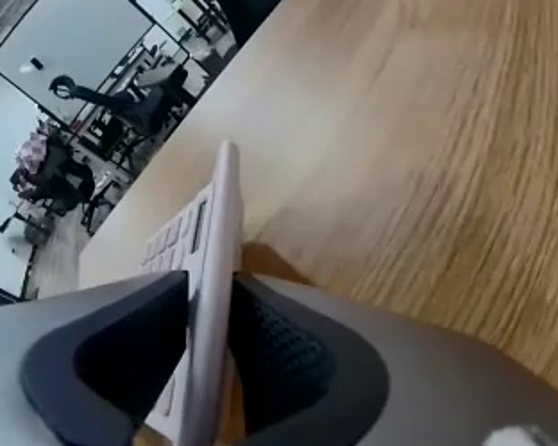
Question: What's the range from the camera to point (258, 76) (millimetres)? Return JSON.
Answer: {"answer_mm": 258}

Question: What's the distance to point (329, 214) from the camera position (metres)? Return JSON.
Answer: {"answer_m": 0.148}

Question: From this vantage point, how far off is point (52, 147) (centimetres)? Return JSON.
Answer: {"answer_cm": 174.9}

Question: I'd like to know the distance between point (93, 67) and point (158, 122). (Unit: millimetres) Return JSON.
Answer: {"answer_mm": 808}

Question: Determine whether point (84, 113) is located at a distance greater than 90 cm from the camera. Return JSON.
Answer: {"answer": true}

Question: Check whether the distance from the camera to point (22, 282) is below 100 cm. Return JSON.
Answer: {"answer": false}

